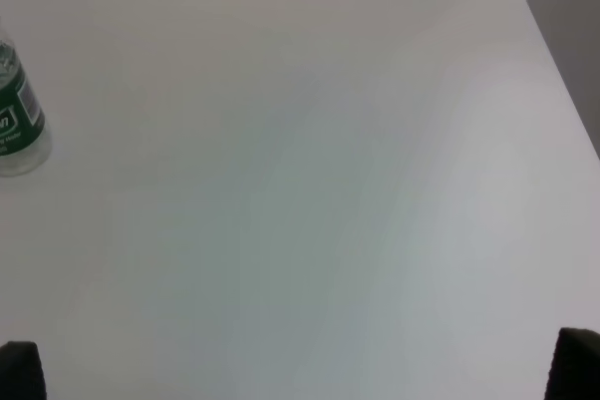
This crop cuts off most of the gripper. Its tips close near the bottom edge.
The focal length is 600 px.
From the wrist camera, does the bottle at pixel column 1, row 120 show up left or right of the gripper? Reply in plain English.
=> To line up with the bottle at pixel column 1, row 120, the gripper must shift left.
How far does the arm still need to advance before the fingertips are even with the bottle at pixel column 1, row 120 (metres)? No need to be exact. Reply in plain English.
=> The axial distance from the jaws to the bottle at pixel column 1, row 120 is 0.25 m.
